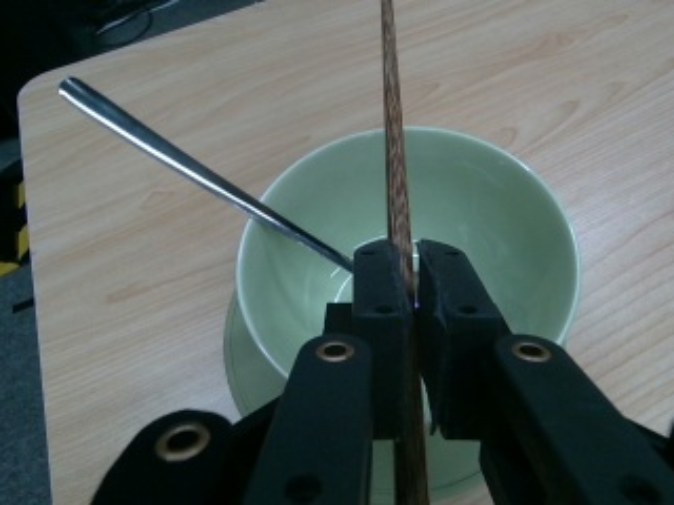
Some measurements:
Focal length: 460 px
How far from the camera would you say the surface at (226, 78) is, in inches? 13.5
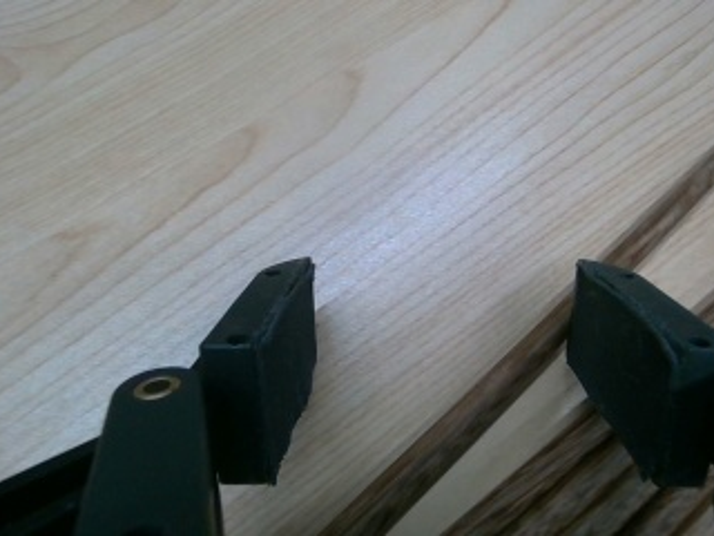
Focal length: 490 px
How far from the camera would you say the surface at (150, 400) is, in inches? 2.5
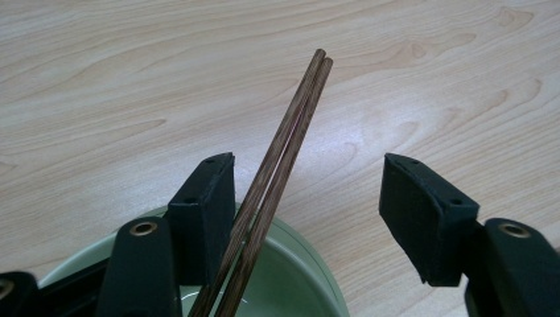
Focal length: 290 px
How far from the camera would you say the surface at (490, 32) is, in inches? 9.6
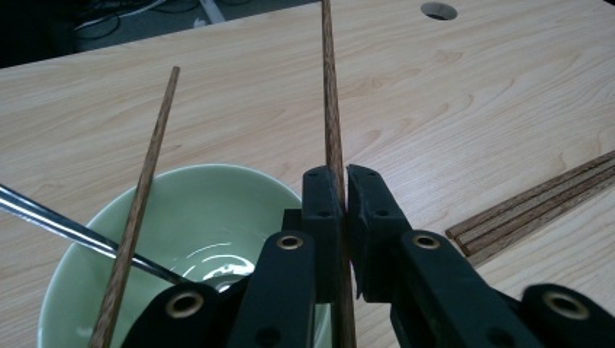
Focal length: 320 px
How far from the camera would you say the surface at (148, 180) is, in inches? 6.3
